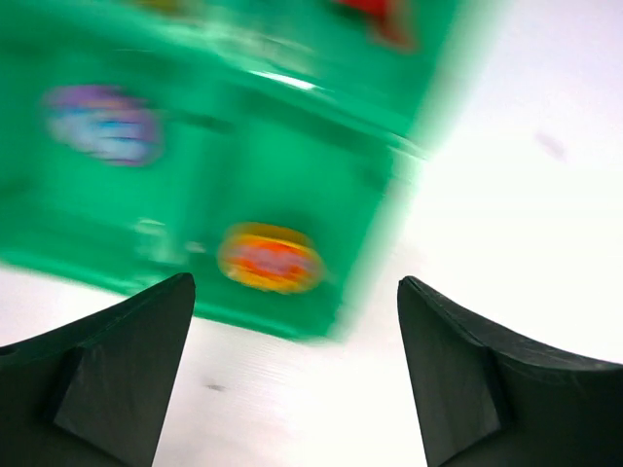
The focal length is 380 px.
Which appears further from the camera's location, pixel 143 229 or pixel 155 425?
pixel 143 229

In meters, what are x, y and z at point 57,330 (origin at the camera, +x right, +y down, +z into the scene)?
(-0.060, 0.022, 0.090)

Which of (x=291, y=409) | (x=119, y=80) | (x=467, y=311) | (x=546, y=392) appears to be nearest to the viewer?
(x=546, y=392)

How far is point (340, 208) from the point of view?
29.7cm

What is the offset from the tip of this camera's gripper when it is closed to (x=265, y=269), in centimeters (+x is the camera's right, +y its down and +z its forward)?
(-2.5, 0.4, 12.2)

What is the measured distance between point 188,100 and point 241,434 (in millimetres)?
306

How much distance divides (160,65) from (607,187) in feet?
1.196

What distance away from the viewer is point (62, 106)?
231mm

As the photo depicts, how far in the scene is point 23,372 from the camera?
0.061 meters

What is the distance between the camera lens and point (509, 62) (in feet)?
0.905

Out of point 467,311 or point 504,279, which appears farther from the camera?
point 504,279

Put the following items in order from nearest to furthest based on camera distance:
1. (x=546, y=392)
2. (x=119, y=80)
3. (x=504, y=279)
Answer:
1. (x=546, y=392)
2. (x=119, y=80)
3. (x=504, y=279)

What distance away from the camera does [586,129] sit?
299 millimetres

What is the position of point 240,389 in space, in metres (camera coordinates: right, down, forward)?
(-0.062, 0.139, 0.351)

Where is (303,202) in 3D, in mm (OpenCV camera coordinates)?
(-3, -28, 292)

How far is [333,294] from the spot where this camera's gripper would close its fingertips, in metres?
0.146

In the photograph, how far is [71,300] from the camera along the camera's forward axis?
0.305 metres

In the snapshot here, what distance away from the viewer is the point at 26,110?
0.701 ft

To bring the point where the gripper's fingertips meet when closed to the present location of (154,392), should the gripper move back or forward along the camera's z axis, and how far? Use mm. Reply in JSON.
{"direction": "back", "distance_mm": 37}

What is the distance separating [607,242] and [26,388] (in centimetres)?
41.8

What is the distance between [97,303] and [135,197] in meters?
0.099

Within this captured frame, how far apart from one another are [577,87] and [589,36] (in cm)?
3.4

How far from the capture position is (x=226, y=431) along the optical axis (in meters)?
0.366

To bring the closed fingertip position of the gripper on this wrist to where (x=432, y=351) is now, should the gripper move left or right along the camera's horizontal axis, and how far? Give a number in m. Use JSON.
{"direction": "right", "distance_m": 0.040}

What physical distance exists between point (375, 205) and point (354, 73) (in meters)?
0.092

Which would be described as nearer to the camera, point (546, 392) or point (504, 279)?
point (546, 392)

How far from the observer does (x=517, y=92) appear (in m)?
0.283
